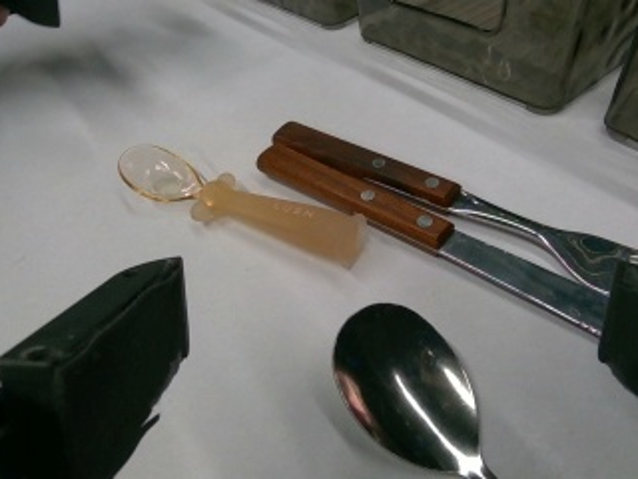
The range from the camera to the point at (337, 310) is 15.5 cm.
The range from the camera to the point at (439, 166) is 19.2 cm.
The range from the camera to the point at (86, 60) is 34.9 cm.
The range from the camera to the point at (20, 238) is 21.7 cm.
